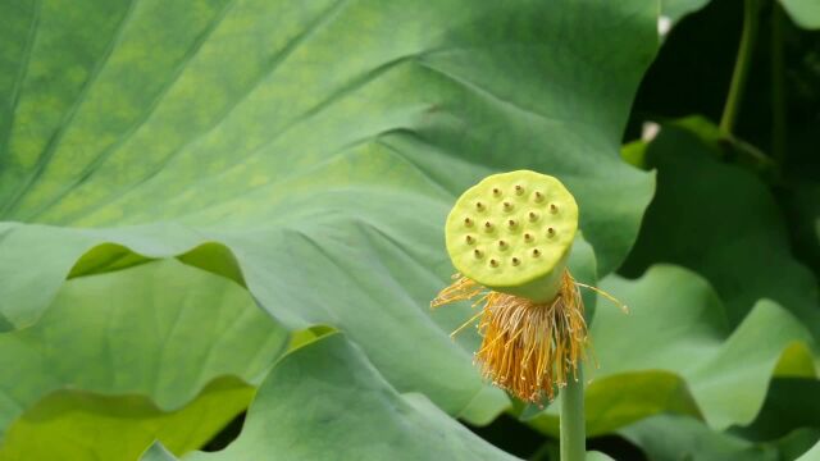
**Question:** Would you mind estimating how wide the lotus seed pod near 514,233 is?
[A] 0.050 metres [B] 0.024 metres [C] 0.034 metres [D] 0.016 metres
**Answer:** [A] 0.050 metres

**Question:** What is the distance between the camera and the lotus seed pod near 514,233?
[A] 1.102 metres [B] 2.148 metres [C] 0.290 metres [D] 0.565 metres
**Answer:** [A] 1.102 metres

